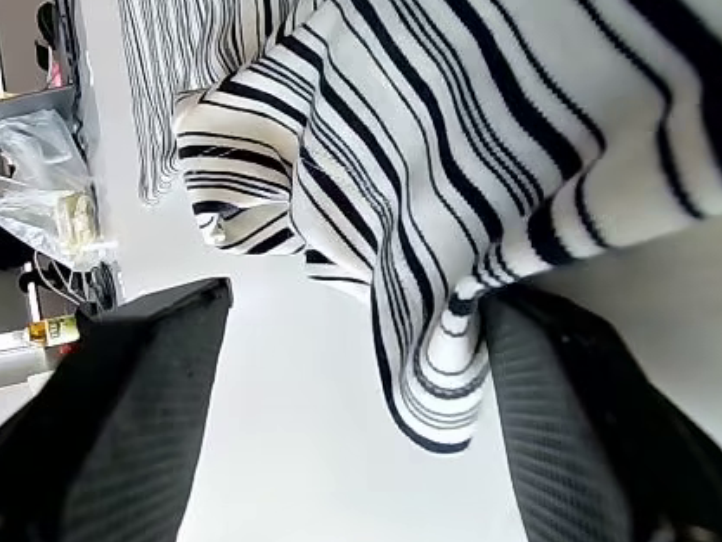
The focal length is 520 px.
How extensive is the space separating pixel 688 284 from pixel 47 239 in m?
0.979

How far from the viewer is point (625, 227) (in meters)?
0.069

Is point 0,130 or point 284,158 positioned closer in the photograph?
point 284,158

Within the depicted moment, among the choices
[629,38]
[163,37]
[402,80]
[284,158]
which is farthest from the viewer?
[163,37]

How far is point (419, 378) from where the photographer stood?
9.4cm

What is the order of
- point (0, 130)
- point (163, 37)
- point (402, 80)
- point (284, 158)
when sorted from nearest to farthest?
point (402, 80) < point (284, 158) < point (163, 37) < point (0, 130)

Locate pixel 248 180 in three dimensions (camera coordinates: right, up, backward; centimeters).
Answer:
(-2.9, 2.3, -13.6)

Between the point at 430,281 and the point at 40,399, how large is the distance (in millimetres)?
58

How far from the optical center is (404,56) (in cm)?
9.1

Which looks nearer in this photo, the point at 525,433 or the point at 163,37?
the point at 525,433

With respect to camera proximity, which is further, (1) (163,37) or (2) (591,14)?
(1) (163,37)

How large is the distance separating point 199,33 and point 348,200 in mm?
141

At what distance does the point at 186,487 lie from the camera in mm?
83

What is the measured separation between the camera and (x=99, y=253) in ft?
2.986

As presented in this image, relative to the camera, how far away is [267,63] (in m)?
0.121

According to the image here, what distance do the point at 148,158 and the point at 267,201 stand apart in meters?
0.239

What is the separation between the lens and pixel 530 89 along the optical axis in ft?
0.241

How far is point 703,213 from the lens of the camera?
0.066 m

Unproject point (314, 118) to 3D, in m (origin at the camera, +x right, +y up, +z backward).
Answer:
(-0.011, 0.035, -0.119)

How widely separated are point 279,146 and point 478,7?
66mm

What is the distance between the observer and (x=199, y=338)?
0.086 metres

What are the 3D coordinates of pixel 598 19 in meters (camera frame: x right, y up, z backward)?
(0.031, 0.033, -0.069)

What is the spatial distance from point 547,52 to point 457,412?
2.42 inches
